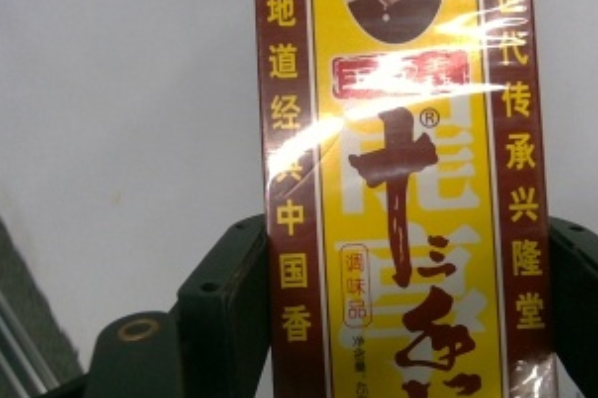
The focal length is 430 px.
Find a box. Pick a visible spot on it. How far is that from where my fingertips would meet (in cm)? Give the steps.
Where the fingertips would meet: pixel (395, 248), depth: about 11.4 cm
Box: pixel (406, 212), depth: about 8.0 cm
Forward = object depth - fingertip depth = 8.0 - 11.4 = -3.4 cm
Right of the fingertips: about -0.1 cm
Down from the fingertips: about -0.9 cm
Straight-line distance = sqrt(forward^2 + right^2 + down^2) = sqrt((-3.4)^2 + (-0.1)^2 + (-0.9)^2) = 3.5 cm
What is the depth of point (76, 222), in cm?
14.8
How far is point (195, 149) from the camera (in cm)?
14.3
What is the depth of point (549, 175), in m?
0.129
